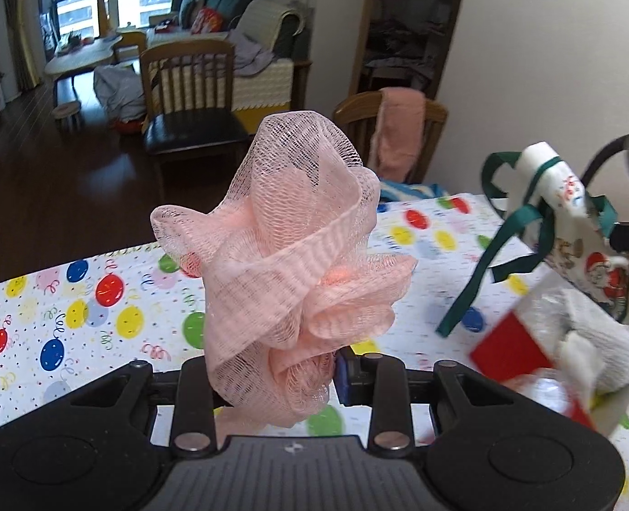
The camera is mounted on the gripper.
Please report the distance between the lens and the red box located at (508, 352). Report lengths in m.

0.349 m

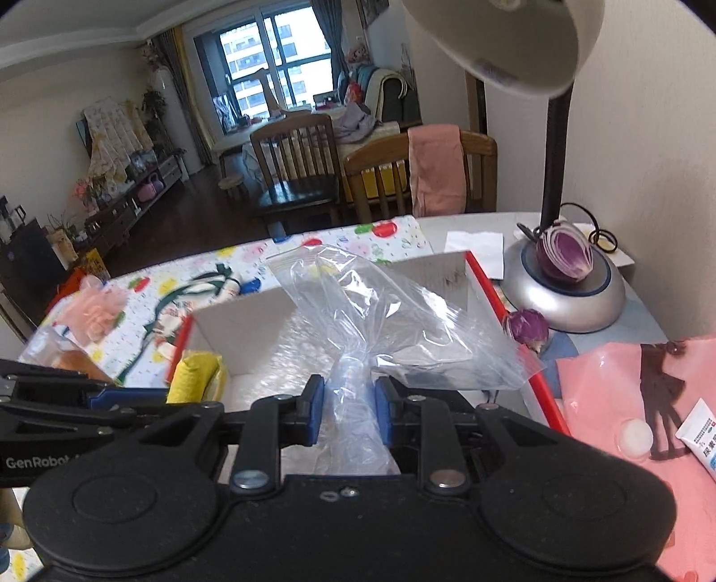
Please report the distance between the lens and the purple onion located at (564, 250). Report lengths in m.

0.314 m

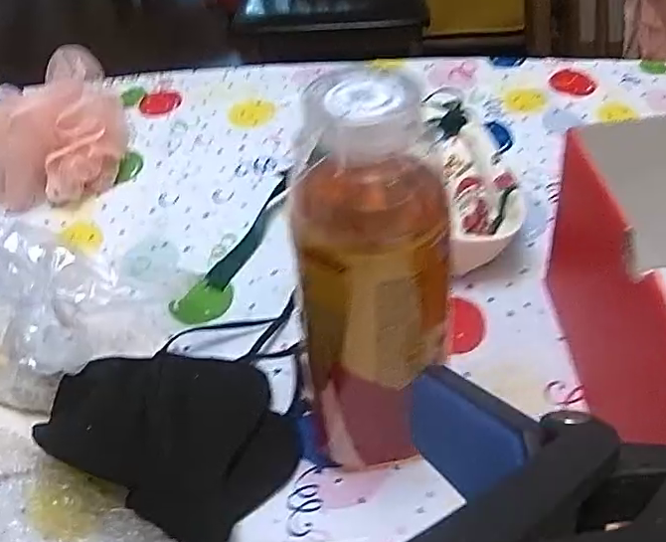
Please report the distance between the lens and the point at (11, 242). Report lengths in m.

0.451 m

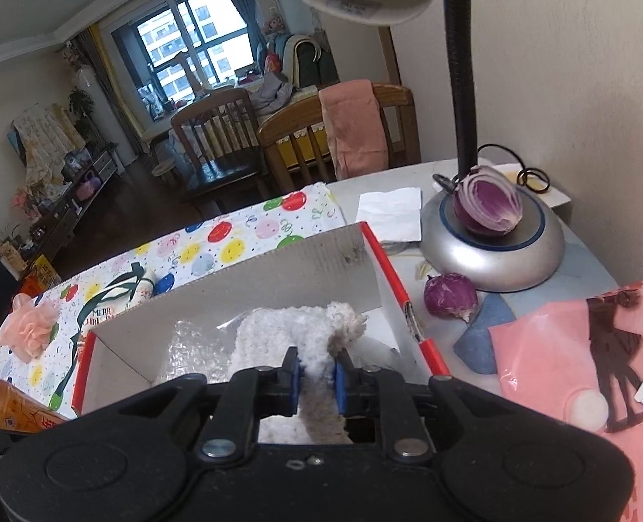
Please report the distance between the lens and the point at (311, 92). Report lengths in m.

1.623 m

